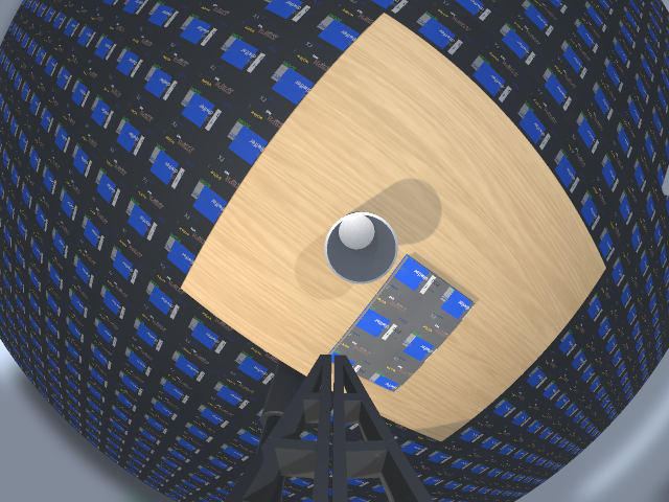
Does the end effector need a leftward or rightward shift to align with the cup at (361, 248)? Right
To center the gripper's aim on the point at (383, 183), which vertical direction in the camera picture? Up
For alignment with the book at (402, 325), what lateral step should the arm take? 117mm to the right
What is the distance between the camera and the book at (402, 325)? 458mm
What distance along the pointing axis separates the jaws from the cup at (361, 248)? 335mm
Along the tool's pointing axis, how far past the tip is the point at (383, 183)? 339mm
Check which is nearer my gripper tips — the point at (424, 247) or the point at (500, 232). The point at (424, 247)
